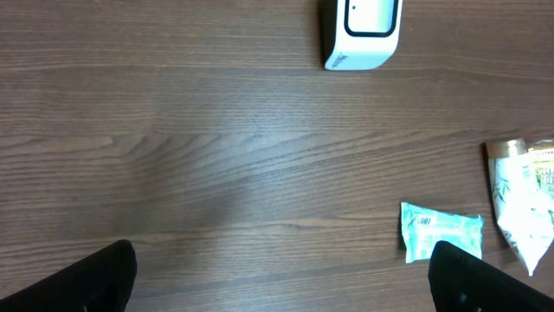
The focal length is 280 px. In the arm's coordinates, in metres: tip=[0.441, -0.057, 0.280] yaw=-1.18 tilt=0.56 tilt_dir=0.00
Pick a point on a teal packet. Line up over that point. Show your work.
Teal packet: pixel (429, 225)
Going straight down, the gripper lands at: (228, 194)
Offset right in the image ≈ 0.290 m
Offset up in the image ≈ -0.047 m
Image right, in the arm's axes = (cos(yaw), sin(yaw)) = (cos(-1.18), sin(-1.18)) = (0.381, -0.925)
Image up, in the arm's axes = (-sin(yaw), cos(yaw)) = (0.925, 0.381)
Move = offset right × image right + offset up × image up = 0.290 × (0.381, -0.925) + (-0.047) × (0.925, 0.381) = (0.067, -0.286) m
Target = tip + move = (0.441, -0.057) + (0.067, -0.286) = (0.508, -0.343) m
Length of the move = √(0.067² + (-0.286)²) = 0.294 m
Lined up to begin with (within 0.02 m)? 0.294 ≥ 0.02, so no
